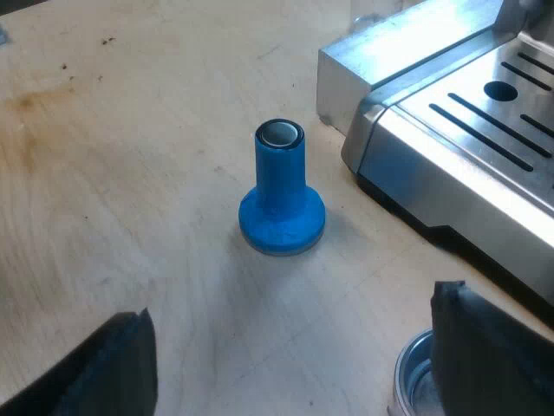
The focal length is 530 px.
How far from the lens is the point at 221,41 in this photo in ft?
1.481

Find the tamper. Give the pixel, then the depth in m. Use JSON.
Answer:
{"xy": [280, 204], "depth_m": 0.283}

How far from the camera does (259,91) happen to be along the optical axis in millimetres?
404

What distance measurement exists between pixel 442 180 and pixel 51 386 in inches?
8.94

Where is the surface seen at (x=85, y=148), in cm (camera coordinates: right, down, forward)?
(-13.0, -4.0, 36.5)

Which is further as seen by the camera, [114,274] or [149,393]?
[114,274]

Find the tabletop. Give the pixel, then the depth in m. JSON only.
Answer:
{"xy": [103, 156], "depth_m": 0.359}

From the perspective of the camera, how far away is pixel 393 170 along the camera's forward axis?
29.4cm

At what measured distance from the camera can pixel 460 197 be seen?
26.4 centimetres

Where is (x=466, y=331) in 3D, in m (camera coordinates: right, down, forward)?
(0.034, 0.022, 0.095)

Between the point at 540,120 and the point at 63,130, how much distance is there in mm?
305

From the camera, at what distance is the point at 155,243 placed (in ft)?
1.013

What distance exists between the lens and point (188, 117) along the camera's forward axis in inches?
15.16

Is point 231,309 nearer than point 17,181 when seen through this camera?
Yes

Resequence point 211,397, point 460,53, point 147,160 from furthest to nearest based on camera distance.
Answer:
point 147,160, point 460,53, point 211,397

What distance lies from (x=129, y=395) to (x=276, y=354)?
0.168 meters

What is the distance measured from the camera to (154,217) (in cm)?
32.2

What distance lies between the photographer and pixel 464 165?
266 millimetres

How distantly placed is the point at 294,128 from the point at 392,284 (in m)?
0.099
